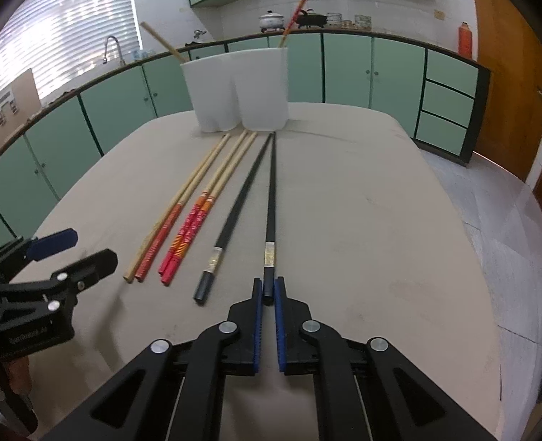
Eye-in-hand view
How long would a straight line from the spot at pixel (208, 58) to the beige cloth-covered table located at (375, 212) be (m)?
About 0.276 m.

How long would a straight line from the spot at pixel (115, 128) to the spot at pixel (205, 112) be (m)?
About 1.356 m.

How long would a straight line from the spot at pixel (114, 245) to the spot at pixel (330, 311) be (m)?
About 0.189 m.

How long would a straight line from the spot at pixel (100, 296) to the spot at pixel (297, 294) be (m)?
About 0.152 m.

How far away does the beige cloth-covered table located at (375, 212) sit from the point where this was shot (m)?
About 0.166 m.

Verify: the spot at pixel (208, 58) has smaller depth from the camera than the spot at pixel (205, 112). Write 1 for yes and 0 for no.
1

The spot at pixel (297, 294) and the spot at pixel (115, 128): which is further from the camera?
The spot at pixel (115, 128).

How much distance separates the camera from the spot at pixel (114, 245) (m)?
About 0.167 m.

